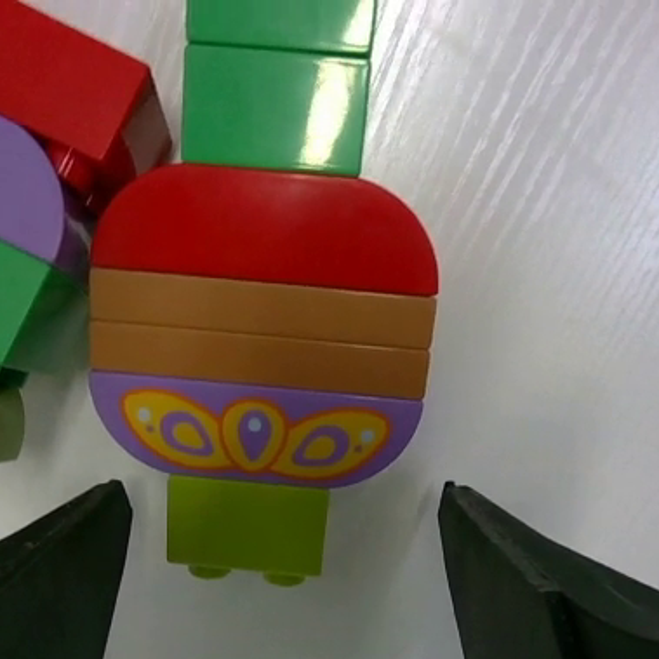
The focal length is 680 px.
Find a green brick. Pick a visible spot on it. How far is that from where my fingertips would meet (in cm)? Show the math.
Where the fingertips would meet: at (281, 502), depth ≈ 14.9 cm
Green brick: at (261, 108), depth ≈ 11.7 cm
Forward = object depth − fingertip depth = 11.7 − 14.9 = -3.2 cm
Right of the fingertips ≈ -0.2 cm
Down from the fingertips ≈ -7.2 cm
Distance = √(forward² + right² + down²) = √((-3.2)² + (-0.2)² + (-7.2)²) = 7.9 cm
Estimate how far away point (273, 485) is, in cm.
13.3
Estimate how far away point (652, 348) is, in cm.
15.1
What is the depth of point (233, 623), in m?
0.173
